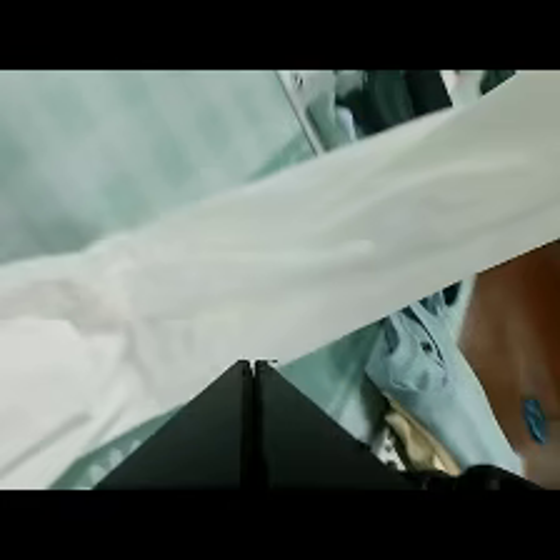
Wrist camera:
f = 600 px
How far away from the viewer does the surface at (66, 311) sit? roughly 44.6 centimetres
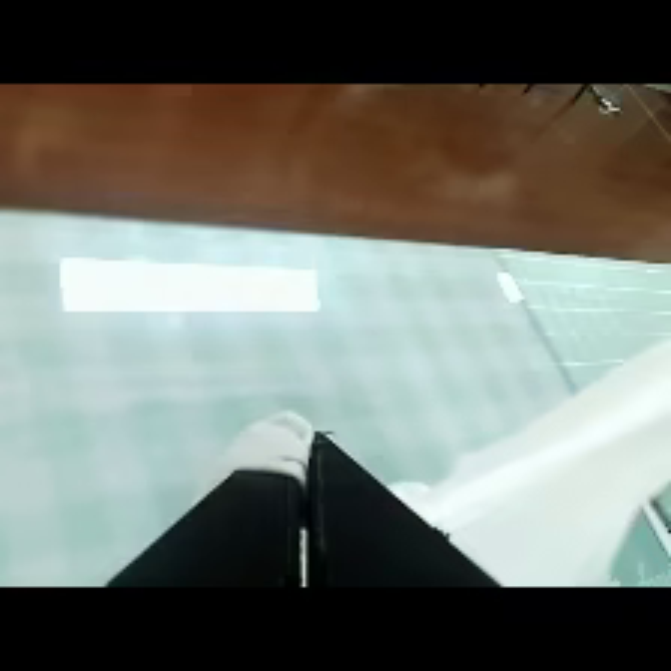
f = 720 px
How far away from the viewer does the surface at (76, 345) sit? roughly 61.7 centimetres
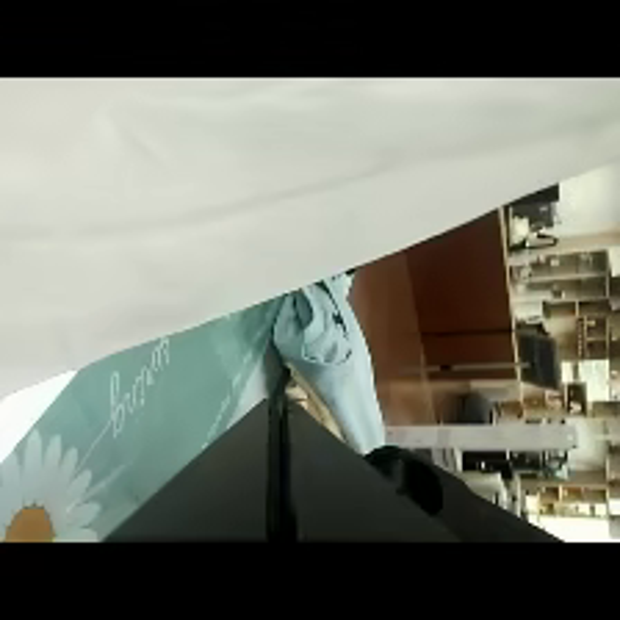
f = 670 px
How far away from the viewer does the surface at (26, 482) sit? roughly 37.0 centimetres
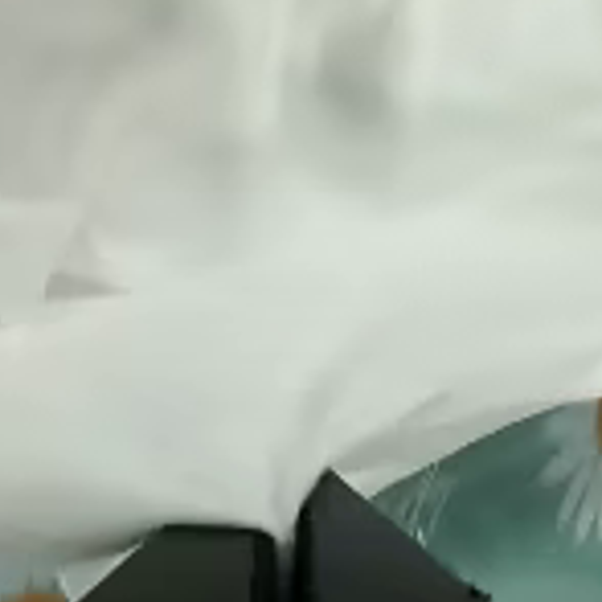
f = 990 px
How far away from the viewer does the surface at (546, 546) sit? roughly 46.5 centimetres
